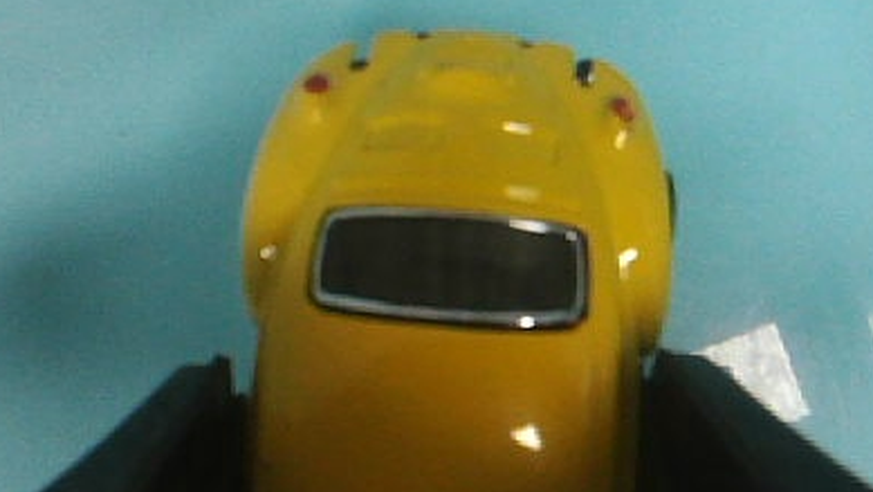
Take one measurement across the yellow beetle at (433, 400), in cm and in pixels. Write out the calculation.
Real size ≈ 3.8 cm
Edges: (255, 394), (634, 407)
Size in pixels = √((634 - 255)² + (407 - 394)²) = 379 px
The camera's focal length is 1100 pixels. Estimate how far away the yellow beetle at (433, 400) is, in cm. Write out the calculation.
Depth = focal length × real size / size in pixels = 1100 × 3.8 / 379 = 11.0 cm
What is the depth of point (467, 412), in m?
0.102
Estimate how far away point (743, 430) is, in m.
0.098
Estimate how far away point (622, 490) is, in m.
0.111
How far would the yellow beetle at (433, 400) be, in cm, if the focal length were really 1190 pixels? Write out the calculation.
Depth = focal length × real size / size in pixels = 1190 × 3.8 / 379 = 11.9 cm
